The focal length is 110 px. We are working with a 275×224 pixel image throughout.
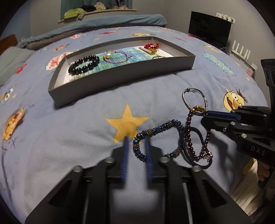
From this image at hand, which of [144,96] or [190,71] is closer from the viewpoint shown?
[144,96]

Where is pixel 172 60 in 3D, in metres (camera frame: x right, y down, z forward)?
(0.065, -0.099, 0.171)

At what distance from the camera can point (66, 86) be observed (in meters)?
0.12

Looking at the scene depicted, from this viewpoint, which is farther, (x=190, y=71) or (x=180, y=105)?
(x=190, y=71)

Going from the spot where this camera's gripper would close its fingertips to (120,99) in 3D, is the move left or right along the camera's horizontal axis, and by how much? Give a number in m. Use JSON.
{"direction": "left", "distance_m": 0.024}

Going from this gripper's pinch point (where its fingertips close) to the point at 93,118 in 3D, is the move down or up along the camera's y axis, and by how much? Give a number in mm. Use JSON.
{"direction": "up", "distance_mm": 29}

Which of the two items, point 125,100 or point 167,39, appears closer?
point 125,100

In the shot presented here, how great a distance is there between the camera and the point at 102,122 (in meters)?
0.12

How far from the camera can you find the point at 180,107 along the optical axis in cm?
14.0

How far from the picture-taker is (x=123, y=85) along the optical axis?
0.16 metres

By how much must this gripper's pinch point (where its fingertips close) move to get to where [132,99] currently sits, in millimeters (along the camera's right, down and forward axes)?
(-7, -55, 14)

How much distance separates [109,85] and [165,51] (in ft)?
0.72

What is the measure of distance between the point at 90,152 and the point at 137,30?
2.766 feet

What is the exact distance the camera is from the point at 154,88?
160 millimetres

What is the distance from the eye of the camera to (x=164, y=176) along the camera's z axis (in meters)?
0.06

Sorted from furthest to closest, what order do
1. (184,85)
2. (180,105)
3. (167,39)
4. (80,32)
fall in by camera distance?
(80,32) > (167,39) > (184,85) > (180,105)

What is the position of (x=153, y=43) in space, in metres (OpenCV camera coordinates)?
(0.054, -0.235, 0.296)

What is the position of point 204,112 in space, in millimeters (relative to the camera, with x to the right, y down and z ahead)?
(99, -3, 134)

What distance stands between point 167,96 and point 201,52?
1.246ft

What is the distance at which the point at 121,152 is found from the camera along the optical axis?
9.2 centimetres

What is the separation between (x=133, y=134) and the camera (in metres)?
0.12

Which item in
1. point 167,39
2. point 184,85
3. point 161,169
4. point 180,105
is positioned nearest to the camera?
point 161,169

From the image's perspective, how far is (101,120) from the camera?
0.12 metres

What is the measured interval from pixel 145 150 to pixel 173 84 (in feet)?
0.39

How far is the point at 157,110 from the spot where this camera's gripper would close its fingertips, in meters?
0.05

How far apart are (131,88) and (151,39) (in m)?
0.26

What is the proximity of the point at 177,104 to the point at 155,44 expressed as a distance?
0.26 m
